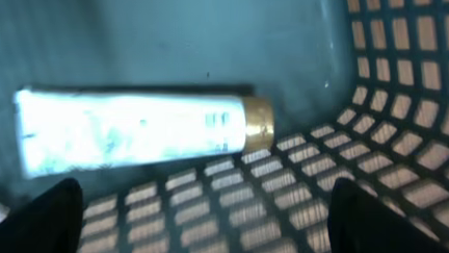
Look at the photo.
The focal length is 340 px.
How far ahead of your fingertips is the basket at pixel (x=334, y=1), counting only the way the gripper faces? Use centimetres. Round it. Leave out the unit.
26
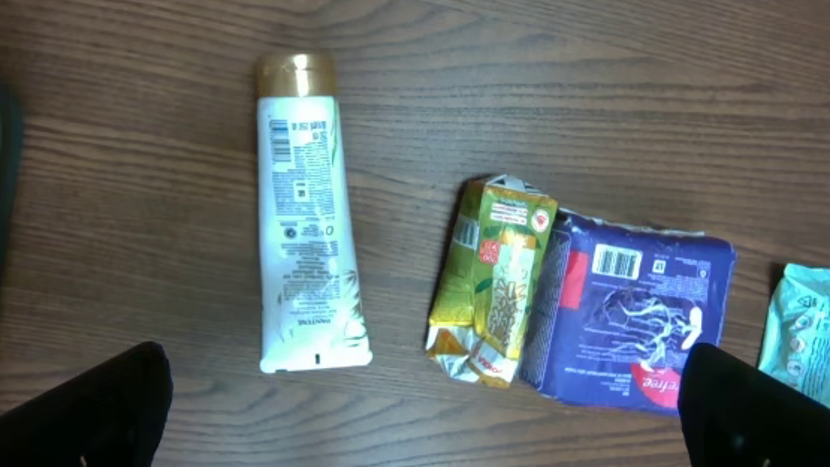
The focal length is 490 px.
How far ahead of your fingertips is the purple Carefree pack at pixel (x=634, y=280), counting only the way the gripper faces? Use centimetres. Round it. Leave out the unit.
19
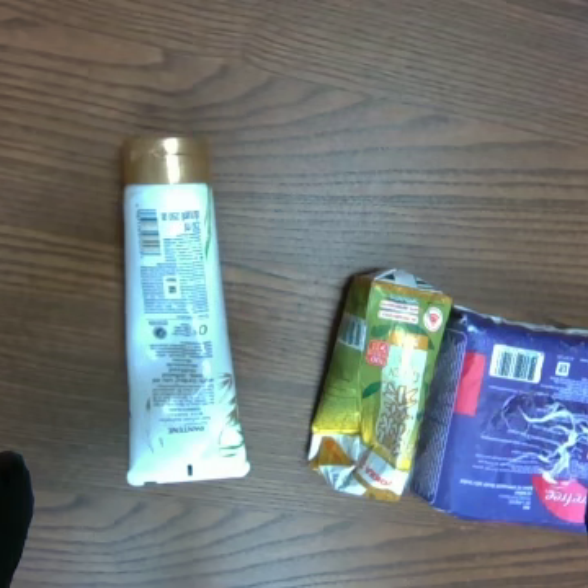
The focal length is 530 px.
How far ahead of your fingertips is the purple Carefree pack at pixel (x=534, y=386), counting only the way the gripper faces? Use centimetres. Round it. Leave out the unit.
19
